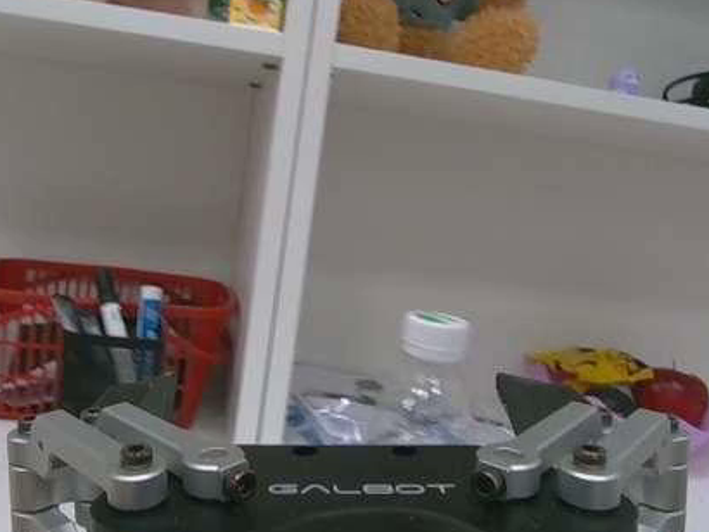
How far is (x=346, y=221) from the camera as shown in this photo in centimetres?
78.2

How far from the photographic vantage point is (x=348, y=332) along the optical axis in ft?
2.641

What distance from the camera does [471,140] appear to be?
798 mm

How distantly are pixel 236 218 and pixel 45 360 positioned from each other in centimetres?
26.5

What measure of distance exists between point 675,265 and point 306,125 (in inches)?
23.15

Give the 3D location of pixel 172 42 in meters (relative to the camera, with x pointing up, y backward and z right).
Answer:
(0.170, -0.495, -0.138)

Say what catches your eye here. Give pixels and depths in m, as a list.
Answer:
- blue pen (149, 316): 0.536 m
- black pen (108, 304): 0.531 m

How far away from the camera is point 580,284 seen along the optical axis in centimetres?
86.2

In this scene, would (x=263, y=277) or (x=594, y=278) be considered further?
(x=594, y=278)

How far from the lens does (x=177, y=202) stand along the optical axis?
0.730 m

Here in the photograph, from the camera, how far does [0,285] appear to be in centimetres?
66.6

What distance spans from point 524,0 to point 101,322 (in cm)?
52.0

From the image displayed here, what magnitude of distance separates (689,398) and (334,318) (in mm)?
394

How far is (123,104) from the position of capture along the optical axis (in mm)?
700

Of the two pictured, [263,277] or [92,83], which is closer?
[263,277]

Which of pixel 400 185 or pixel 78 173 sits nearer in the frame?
pixel 78 173

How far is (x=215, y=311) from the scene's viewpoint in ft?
1.912

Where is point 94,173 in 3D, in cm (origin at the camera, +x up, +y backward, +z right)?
(9.9, -70.4, -28.0)
